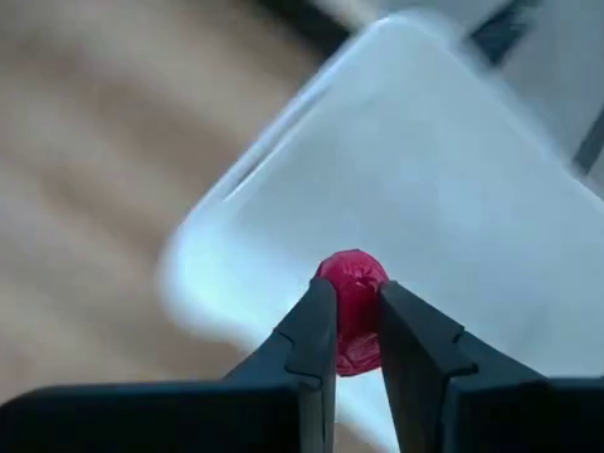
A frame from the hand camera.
the surface at x=542, y=214 depth from viewpoint: 220 millimeters.
the surface at x=301, y=59 depth (from camera): 220 millimeters.
distance from camera to the surface at x=313, y=424: 46 millimeters.
depth of the surface at x=456, y=335: 72 millimeters.
depth to the surface at x=272, y=252: 215 millimeters.
range to the surface at x=23, y=298: 200 millimeters.
the surface at x=415, y=222 depth from viewpoint: 223 millimeters.
